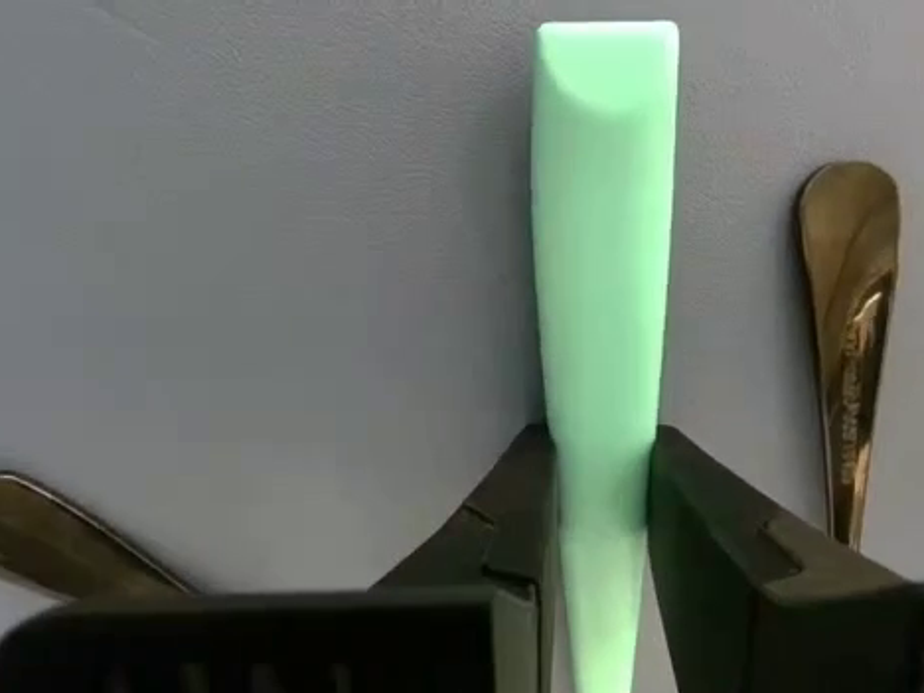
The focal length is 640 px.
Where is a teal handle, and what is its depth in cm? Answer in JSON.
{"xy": [607, 62], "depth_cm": 7.2}
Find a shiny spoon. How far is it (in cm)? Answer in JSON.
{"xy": [10, 526], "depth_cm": 9.0}
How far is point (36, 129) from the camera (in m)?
0.074
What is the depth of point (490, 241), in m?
0.089
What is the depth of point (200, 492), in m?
0.092
